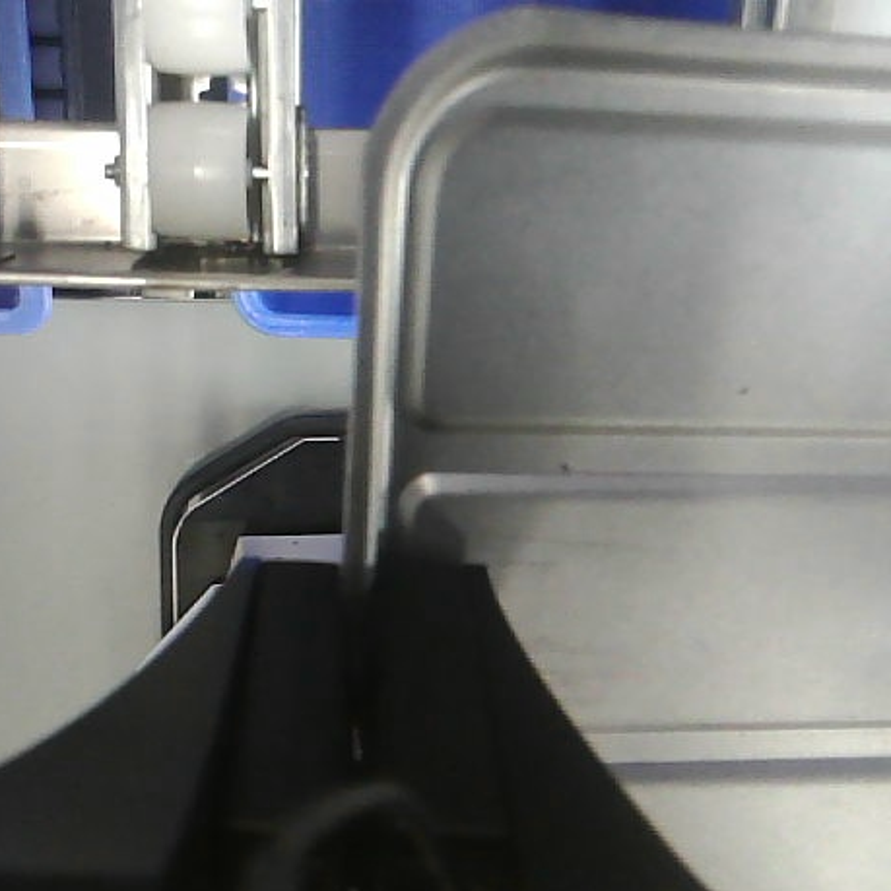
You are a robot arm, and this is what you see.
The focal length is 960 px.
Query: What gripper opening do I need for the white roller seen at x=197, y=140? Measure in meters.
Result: 0.024
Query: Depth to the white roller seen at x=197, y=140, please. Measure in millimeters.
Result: 228
